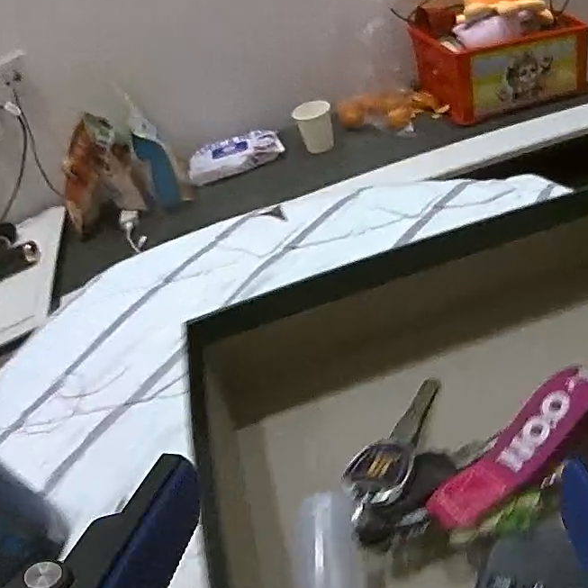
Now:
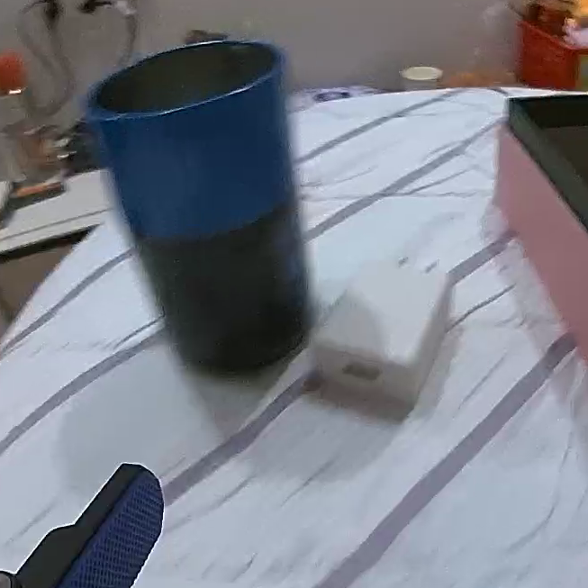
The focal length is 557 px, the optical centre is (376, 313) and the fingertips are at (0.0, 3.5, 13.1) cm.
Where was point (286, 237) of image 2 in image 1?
[2, 517]
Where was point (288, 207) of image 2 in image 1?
out of view
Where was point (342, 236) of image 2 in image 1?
[90, 463]
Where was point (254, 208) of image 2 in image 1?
out of view
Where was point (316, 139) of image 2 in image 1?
[94, 329]
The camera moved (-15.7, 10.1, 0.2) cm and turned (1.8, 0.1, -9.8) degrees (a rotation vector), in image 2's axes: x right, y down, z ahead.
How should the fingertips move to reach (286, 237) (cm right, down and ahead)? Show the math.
Match in image 1: (2, 517)
Lens distortion: too large to triangulate
Depth by eye: about 18.4 cm
Right of the camera = (x - centre x) * depth / focal length = (286 - 376) * 18.4 / 557 = -3.0 cm
Down from the camera = (y - centre y) * depth / focal length = (237 - 313) * 18.4 / 557 = -2.5 cm
Offset = (right, down, depth) - fingertips = (-3.0, -2.5, 18.4) - (0.0, 3.5, 13.1) = (-3.0, -6.0, 5.3) cm
Would closing now pinch that exact spot? no
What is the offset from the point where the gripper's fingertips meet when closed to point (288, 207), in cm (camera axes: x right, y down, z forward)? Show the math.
Match in image 1: out of view, so can't triangulate
Depth by eye: about 17.9 cm
Right of the camera = (x - centre x) * depth / focal length = (288 - 376) * 17.9 / 557 = -2.8 cm
Down from the camera = (y - centre y) * depth / focal length = (207 - 313) * 17.9 / 557 = -3.4 cm
Offset = (right, down, depth) - fingertips = (-2.8, -3.4, 17.9) - (0.0, 3.5, 13.1) = (-2.8, -6.9, 4.8) cm
Would closing now pinch that exact spot? no
